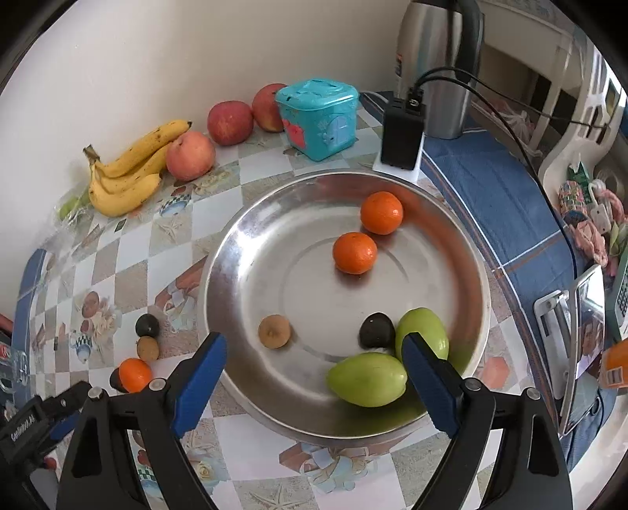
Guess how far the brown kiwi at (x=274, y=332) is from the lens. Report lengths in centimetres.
17.3

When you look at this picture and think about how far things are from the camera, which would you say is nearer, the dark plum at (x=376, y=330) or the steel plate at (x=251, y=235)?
dark plum

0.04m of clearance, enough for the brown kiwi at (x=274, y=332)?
Yes.

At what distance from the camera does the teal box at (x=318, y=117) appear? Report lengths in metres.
0.220

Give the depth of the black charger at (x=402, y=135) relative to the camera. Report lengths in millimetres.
184

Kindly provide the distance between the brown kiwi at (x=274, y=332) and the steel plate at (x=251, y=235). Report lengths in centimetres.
9.6

